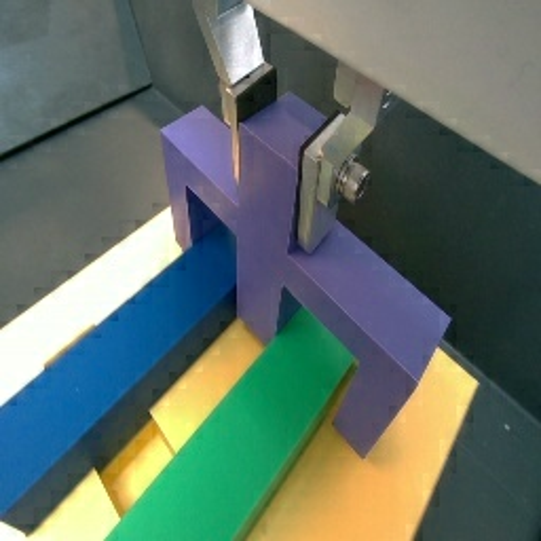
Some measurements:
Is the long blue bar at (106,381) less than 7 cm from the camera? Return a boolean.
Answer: false
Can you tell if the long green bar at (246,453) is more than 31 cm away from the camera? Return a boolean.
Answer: false
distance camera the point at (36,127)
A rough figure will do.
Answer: The depth is 39 cm.
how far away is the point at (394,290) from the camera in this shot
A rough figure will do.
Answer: The depth is 13 cm.
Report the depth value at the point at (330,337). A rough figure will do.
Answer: It's about 18 cm away.
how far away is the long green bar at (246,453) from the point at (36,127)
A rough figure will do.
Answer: About 40 cm.
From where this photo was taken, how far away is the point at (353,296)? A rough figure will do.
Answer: 13 cm.
